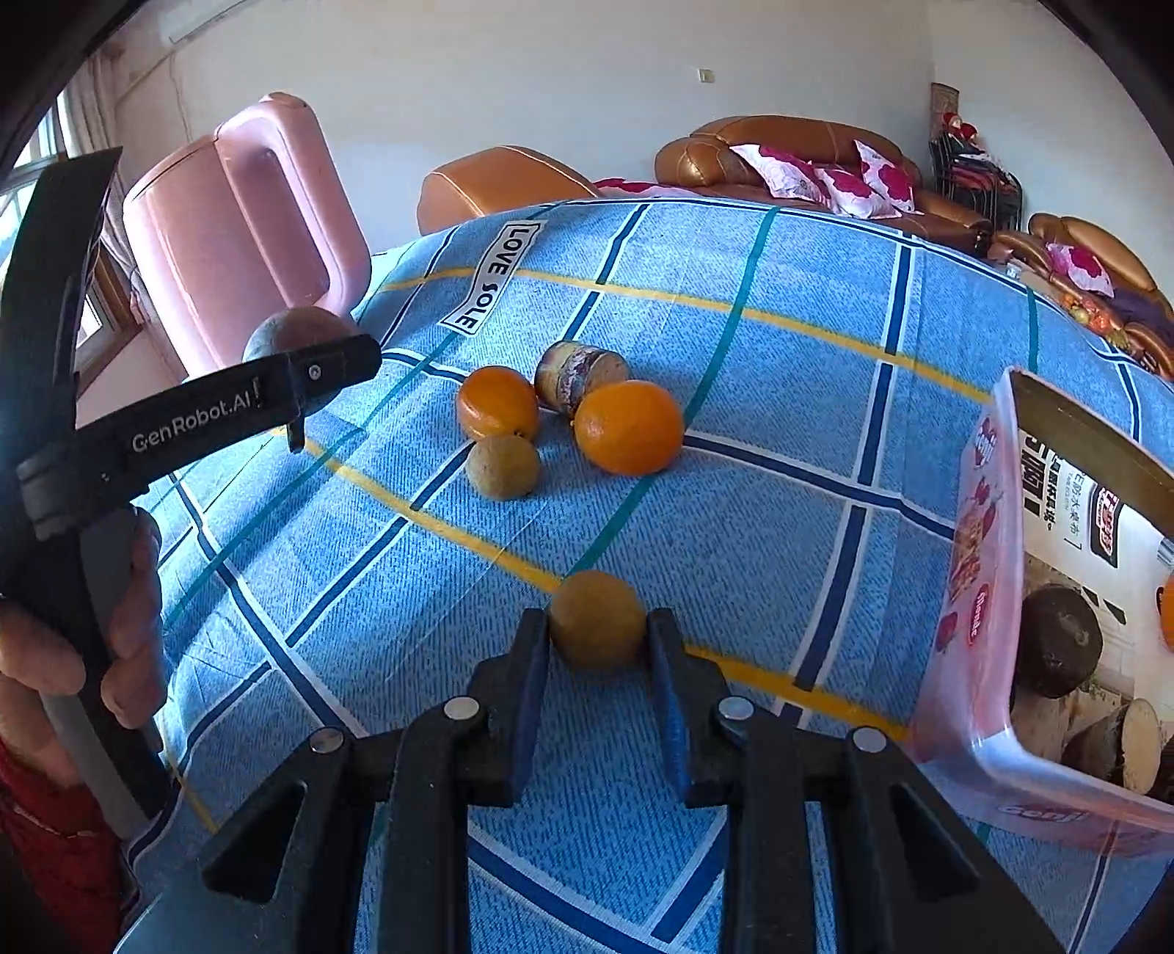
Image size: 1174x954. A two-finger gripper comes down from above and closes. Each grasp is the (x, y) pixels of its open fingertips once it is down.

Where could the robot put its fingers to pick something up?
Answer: [[527, 467], [730, 426]]

